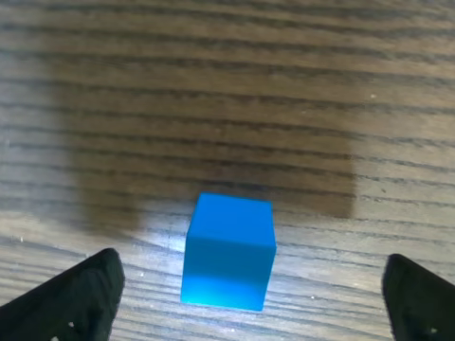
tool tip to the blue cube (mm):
12
